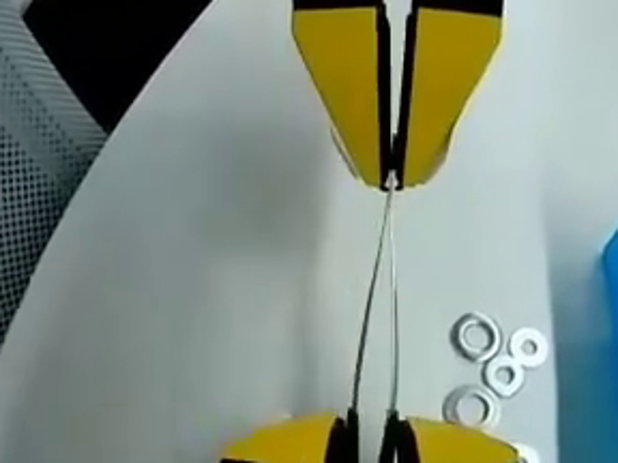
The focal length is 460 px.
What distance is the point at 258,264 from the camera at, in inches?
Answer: 6.9 inches
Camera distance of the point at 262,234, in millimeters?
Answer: 184 millimeters
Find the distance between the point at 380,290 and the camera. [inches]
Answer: 6.6 inches
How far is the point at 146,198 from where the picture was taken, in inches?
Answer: 7.7 inches
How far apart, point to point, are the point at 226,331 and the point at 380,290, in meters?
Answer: 0.059 meters
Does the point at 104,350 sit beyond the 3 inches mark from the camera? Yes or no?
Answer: yes
